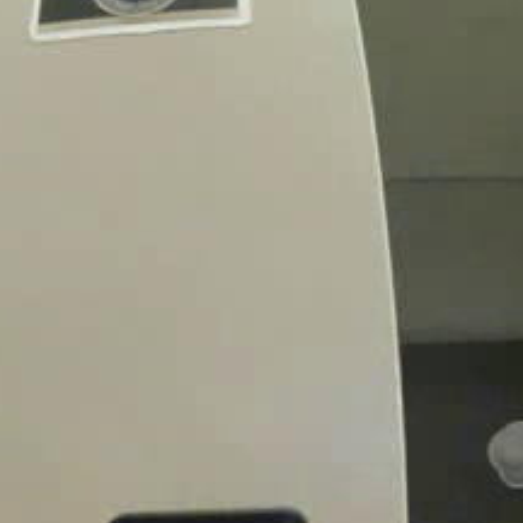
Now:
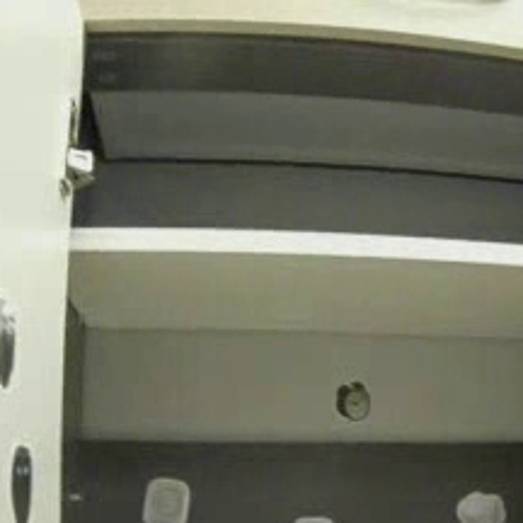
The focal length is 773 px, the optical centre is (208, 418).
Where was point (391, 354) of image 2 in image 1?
hidden
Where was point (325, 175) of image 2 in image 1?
out of view
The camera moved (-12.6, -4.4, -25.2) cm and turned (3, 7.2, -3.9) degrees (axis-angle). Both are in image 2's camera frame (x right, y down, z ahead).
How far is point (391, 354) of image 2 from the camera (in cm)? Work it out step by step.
In image 1: hidden, so can't triangulate
Depth ≈ 72.6 cm
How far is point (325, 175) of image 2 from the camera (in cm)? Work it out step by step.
In image 1: out of view, so can't triangulate
Depth ≈ 72.9 cm
